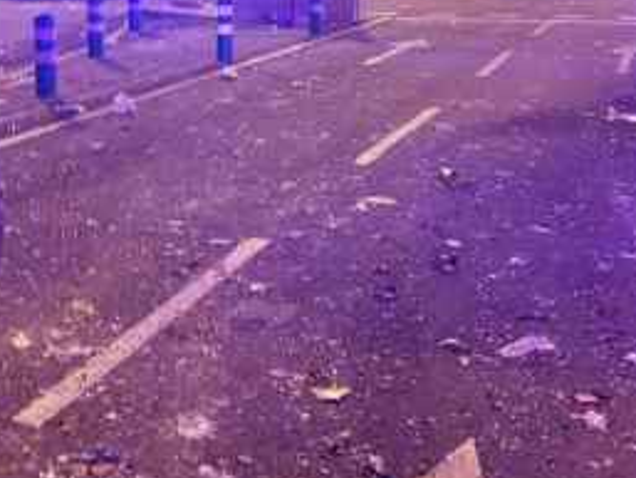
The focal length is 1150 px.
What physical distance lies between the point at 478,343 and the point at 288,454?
1510mm

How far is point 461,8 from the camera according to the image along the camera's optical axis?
2511 centimetres

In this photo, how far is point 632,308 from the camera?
6.20 meters

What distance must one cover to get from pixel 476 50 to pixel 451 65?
1.87m

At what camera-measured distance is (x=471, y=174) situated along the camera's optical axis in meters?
9.20

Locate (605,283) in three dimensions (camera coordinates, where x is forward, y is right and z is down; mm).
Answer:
(6601, 1600, 243)

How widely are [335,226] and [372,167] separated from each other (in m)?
1.87

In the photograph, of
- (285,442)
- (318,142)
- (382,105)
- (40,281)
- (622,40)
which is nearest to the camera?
(285,442)

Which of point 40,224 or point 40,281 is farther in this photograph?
point 40,224

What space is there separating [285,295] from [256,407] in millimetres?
1449

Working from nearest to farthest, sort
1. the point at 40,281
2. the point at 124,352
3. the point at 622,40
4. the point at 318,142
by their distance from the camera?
the point at 124,352 → the point at 40,281 → the point at 318,142 → the point at 622,40

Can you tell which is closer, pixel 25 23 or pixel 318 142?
pixel 318 142

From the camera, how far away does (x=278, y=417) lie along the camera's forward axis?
4.80m

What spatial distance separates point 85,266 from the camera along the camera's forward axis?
6.71 m

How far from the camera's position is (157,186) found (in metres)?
8.64

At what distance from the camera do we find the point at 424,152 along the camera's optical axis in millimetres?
9999

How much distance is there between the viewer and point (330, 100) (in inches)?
497

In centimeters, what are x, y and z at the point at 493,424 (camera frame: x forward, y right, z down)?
(480, 71, 75)

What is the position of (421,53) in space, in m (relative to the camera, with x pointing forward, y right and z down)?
(16.83, 1.51, -2.72)

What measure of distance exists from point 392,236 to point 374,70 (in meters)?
7.86

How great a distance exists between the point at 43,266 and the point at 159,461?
2.63 meters

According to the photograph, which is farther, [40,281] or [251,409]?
[40,281]

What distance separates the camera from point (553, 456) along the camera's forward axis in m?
4.54
